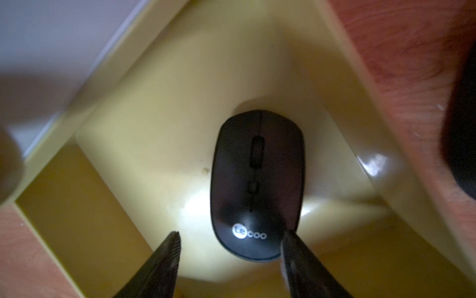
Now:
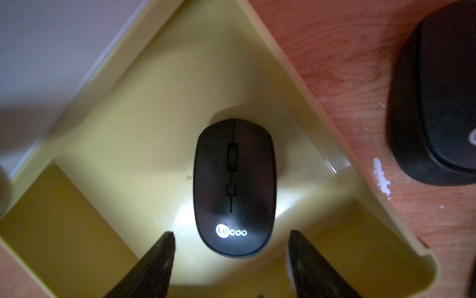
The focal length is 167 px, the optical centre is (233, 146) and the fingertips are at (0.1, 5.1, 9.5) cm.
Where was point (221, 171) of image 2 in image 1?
[244, 167]
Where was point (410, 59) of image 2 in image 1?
out of view
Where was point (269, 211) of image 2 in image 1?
[293, 215]
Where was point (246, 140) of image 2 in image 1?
[273, 135]
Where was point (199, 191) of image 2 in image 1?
[217, 185]
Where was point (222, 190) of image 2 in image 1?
[242, 187]
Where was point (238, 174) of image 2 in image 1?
[261, 171]
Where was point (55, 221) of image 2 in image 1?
[71, 201]
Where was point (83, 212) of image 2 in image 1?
[99, 195]
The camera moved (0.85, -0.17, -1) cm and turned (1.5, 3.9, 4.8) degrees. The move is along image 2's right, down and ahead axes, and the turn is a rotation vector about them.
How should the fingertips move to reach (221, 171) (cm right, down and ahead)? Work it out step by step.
Match in image 1: (244, 167)
Lens distortion: small
Without the rotation = (244, 167) rotated by (-1.5, -3.9, -4.8) degrees = (235, 171)
Parallax in x = 235 - 221 = 14 px
Pixels from centre = 235 - 233 = 2 px
Depth = (focal length * move right - pixels from centre * move ahead) / parallax = (167 * 0.85 - 2 * (-1)) / 14 = (141.95 - (-2)) / 14 = 143.95 / 14 = 10.3 cm
Right of the camera = (x - centre x) * depth / focal length = (221 - 233) * 10.3 / 167 = -0.7 cm
Down from the camera = (y - centre y) * depth / focal length = (171 - 146) * 10.3 / 167 = 1.5 cm
From the fingertips = (right, down, depth) - fingertips = (-0.7, 1.5, 10.3) - (0.1, 5.1, 9.5) = (-0.8, -3.6, 0.8) cm
Would the fingertips close on that exact spot? no
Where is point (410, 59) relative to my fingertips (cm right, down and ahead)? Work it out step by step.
Match in image 1: out of view, so can't triangulate
Depth by eye ≈ 9.7 cm
Right of the camera ≈ 10.3 cm
Down from the camera ≈ -4.7 cm
From the fingertips = (right, down, depth) - fingertips = (10.3, -4.7, 9.7) - (0.1, 5.1, 9.5) = (10.2, -9.8, 0.2) cm
Would the fingertips close on that exact spot? no
